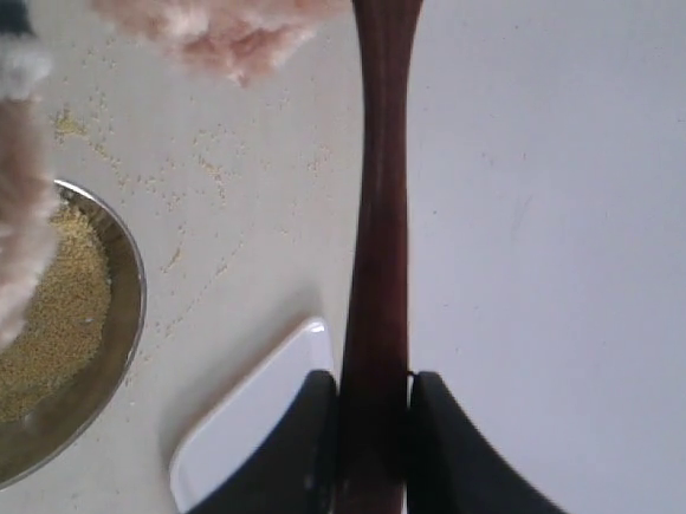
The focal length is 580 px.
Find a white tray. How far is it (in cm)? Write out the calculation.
Pixel: (254, 414)
Edge pixels: (171, 491), (329, 334)
Size in pixels = sqrt((329 - 171)^2 + (491 - 334)^2) = 223 px
Real size: about 19.2 cm
Depth = focal length * real size / size in pixels = 580 * 19.2 / 223 = 49.9 cm
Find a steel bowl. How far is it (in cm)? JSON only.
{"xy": [112, 356], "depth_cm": 29.2}
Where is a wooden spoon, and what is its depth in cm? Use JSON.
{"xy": [379, 226], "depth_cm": 11.1}
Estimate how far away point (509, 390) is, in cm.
59.3
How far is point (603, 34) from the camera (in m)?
0.44
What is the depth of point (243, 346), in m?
0.47
